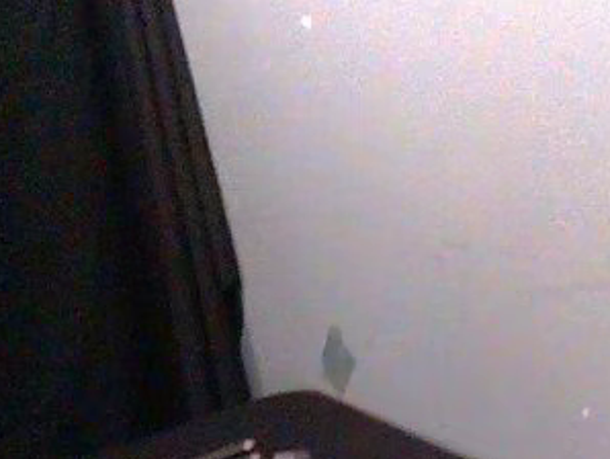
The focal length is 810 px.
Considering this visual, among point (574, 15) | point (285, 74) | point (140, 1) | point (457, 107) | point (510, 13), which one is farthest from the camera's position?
point (140, 1)

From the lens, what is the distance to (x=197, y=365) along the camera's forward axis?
978 mm

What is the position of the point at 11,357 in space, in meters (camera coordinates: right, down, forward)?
(-0.327, 0.145, 0.931)

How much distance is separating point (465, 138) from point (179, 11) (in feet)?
1.590

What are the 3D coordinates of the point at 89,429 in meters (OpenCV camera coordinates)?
(-0.257, 0.240, 0.974)

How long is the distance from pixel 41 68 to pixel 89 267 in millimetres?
223

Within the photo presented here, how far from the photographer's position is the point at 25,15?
3.056 feet

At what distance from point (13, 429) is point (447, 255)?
0.577 metres

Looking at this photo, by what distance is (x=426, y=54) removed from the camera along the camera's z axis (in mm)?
596

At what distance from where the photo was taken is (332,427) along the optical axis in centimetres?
76.0

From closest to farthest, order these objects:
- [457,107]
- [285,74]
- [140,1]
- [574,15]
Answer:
[574,15] → [457,107] → [285,74] → [140,1]

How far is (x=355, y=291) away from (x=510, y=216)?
9.34 inches

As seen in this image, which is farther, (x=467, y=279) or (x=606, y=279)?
(x=467, y=279)

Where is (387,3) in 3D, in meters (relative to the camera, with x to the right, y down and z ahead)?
(0.064, -0.168, 0.623)

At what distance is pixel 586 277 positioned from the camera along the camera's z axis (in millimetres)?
500

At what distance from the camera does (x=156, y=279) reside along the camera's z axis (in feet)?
3.200

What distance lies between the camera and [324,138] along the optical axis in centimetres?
74.4

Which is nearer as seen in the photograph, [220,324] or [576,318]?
[576,318]

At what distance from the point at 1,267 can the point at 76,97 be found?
0.680 feet

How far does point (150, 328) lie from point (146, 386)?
0.237ft

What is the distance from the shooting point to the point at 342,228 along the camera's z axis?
75.0 cm

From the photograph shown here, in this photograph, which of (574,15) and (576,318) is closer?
(574,15)

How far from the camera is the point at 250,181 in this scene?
89.5 cm
